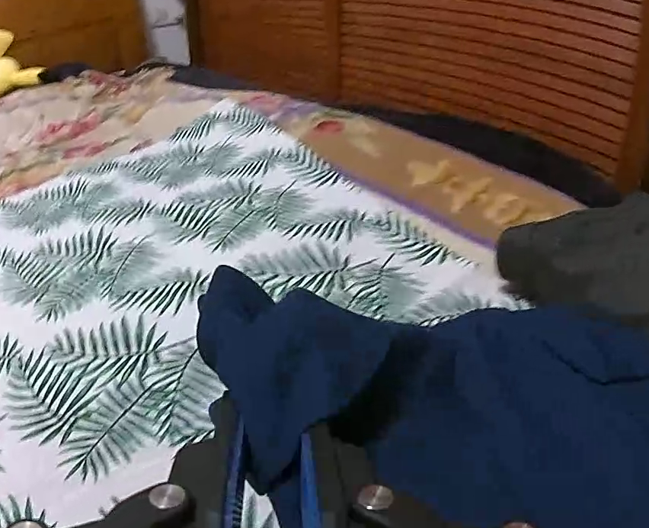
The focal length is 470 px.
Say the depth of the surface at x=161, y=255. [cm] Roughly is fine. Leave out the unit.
50

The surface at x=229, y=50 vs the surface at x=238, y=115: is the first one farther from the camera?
yes

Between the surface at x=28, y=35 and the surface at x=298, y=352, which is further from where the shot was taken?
surface at x=28, y=35

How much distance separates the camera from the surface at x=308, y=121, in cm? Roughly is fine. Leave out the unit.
74

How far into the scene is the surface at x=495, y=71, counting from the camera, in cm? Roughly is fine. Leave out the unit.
72

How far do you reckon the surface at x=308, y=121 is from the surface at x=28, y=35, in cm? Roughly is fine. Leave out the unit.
126

